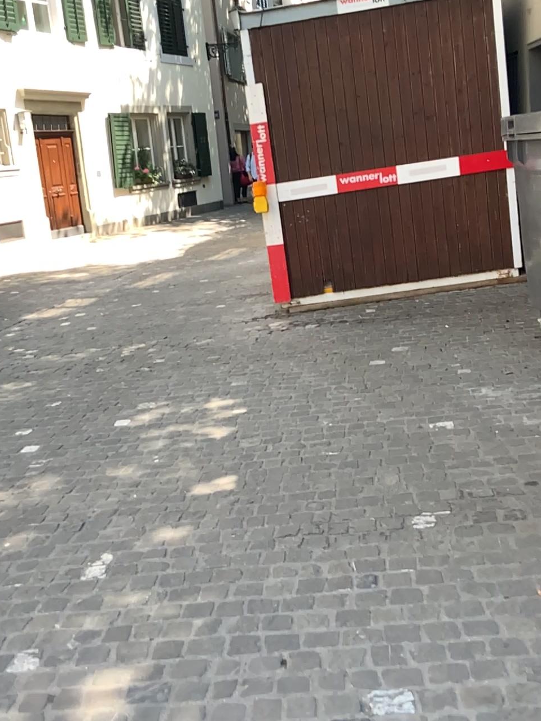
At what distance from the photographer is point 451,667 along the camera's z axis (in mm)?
2315

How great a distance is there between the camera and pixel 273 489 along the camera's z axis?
367cm

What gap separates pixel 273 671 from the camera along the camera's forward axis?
7.80 feet

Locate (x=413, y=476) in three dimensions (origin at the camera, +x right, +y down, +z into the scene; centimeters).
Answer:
(57, 46, 361)

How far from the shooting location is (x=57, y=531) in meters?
3.51

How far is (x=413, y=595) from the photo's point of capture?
2677mm

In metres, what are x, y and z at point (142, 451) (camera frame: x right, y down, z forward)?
(-0.63, 0.45, 4.42)

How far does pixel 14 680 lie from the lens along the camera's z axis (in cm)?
248

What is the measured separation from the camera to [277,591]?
2796 mm

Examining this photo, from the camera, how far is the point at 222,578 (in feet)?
9.59

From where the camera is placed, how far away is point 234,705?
7.40 feet
